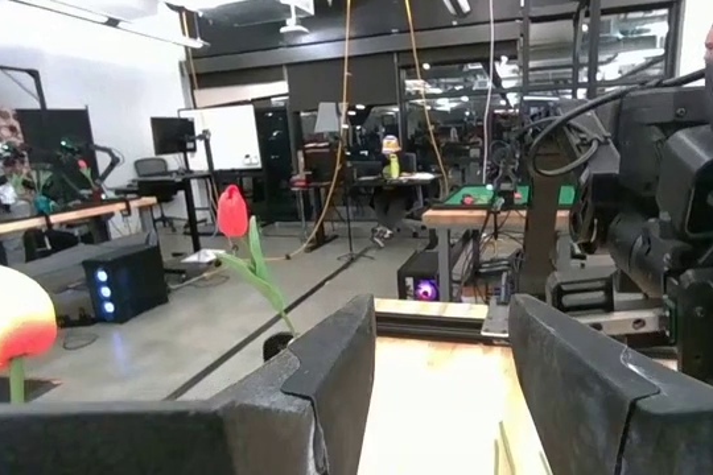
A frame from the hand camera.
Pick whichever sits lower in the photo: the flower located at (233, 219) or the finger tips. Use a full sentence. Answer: The finger tips are lower in the photo.
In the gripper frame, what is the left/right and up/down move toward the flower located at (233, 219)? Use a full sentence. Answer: To center the flower located at (233, 219) on the tool axis, the gripper moves 18.2 cm left and 7.0 cm down.
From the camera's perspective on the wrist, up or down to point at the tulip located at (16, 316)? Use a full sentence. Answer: As shown by the wrist cam, the gripper reaches the tulip located at (16, 316) in aim by moving down.
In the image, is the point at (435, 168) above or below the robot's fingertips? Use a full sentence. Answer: The point at (435, 168) appears above the robot's fingertips in the image.
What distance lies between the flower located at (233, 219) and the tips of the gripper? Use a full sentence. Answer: The flower located at (233, 219) lies roughly 36.8 cm from the fingertips.
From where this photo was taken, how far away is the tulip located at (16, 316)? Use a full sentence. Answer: The tulip located at (16, 316) appears at a camera distance of 18.3 cm.
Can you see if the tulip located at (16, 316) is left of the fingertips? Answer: yes
